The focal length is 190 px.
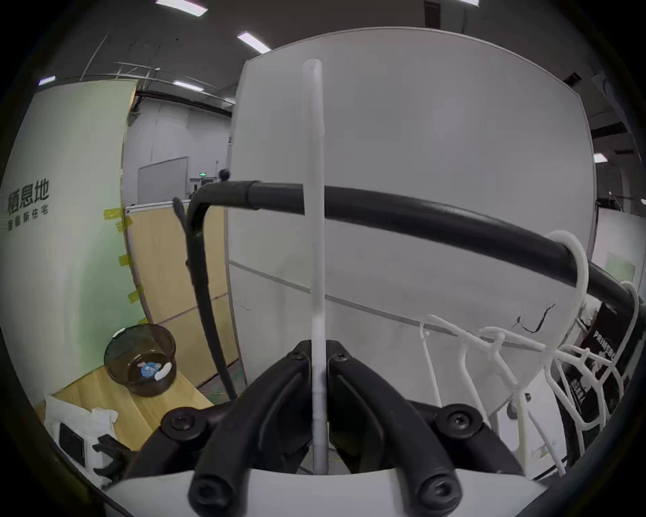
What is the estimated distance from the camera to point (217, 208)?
1.095 m

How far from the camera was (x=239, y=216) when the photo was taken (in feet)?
1.967

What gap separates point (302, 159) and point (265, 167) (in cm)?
13.0

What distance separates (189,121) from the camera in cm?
357.9

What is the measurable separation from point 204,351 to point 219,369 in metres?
1.205

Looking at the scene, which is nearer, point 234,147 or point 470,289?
point 470,289

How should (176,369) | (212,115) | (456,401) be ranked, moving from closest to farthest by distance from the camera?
(456,401), (176,369), (212,115)

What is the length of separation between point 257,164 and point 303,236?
0.274m

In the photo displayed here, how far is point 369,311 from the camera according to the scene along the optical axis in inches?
18.96

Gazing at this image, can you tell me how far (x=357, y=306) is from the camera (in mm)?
494

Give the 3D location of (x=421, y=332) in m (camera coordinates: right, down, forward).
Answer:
(0.250, 0.186, 0.425)

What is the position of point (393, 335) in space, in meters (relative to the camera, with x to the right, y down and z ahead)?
(0.189, 0.206, 0.467)

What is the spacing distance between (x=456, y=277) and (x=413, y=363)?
27.5 cm

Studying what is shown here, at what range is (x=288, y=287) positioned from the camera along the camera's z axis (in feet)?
1.897

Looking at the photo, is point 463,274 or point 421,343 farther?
point 421,343

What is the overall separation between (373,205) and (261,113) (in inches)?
23.94

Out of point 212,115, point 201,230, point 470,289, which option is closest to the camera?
point 201,230

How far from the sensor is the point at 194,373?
41.86 inches

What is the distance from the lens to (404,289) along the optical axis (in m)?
0.428

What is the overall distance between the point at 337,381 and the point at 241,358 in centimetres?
99.5

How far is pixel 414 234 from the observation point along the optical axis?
0.099 meters

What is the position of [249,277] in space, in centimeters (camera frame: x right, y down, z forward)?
(-26.2, 6.5, 64.8)

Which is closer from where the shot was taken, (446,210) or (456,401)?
(446,210)
